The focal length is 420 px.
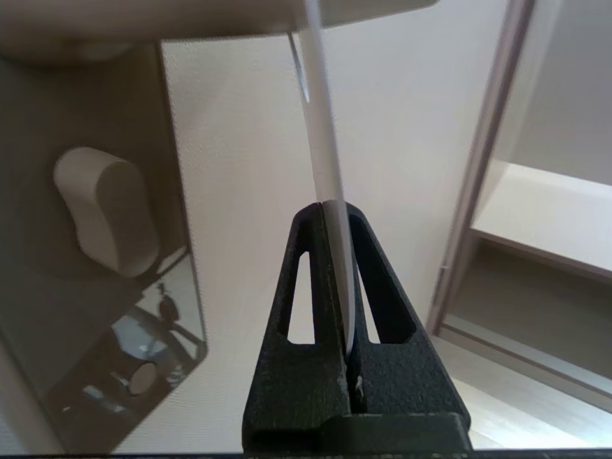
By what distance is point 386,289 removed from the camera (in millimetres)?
99

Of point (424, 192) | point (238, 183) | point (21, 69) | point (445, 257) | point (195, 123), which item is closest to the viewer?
point (21, 69)

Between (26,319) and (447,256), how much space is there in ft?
3.347

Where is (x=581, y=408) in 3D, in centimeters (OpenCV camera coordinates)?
(72.1, 46.8, 109.3)

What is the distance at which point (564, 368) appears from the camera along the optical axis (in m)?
1.124

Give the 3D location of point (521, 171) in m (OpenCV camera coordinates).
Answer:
(0.677, -0.181, 1.324)

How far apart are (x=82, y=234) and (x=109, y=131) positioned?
0.033 m

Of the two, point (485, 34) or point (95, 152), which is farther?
point (485, 34)

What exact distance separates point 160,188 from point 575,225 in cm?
120.2

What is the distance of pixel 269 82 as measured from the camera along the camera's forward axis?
227 mm

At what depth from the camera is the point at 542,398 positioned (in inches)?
43.72

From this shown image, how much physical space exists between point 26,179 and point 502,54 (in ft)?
2.927

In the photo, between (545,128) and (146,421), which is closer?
(146,421)

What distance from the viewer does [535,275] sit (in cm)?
141.3

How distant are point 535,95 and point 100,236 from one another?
4.671ft

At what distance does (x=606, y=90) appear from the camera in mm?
1171

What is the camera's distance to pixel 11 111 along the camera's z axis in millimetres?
100

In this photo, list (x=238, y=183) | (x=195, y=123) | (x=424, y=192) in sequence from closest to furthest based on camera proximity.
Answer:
(x=195, y=123) → (x=238, y=183) → (x=424, y=192)

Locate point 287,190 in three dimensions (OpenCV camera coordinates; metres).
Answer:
(-0.012, -0.025, 0.276)

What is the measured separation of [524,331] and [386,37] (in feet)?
3.709

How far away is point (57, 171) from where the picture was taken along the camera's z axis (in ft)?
0.358

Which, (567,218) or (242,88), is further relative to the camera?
(567,218)

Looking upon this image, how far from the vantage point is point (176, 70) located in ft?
0.551
